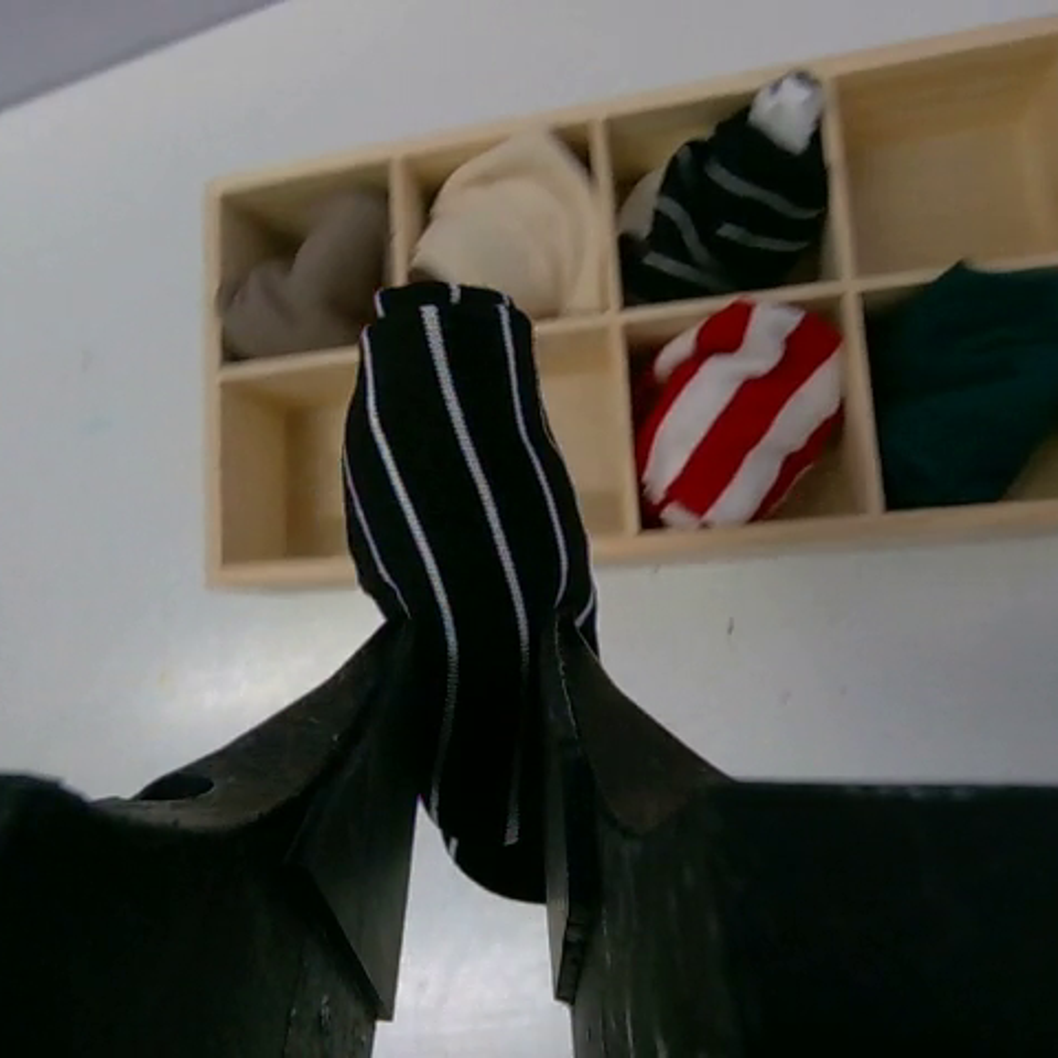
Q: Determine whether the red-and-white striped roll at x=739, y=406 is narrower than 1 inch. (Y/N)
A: N
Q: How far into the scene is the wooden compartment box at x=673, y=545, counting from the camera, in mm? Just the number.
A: 275
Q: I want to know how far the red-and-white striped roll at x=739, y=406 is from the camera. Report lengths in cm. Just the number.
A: 28.0
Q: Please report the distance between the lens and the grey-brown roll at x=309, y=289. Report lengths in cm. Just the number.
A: 32.4
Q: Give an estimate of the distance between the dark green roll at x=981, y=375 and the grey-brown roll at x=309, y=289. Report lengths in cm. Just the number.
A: 23.2
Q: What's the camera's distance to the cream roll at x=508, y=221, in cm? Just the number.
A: 30.2
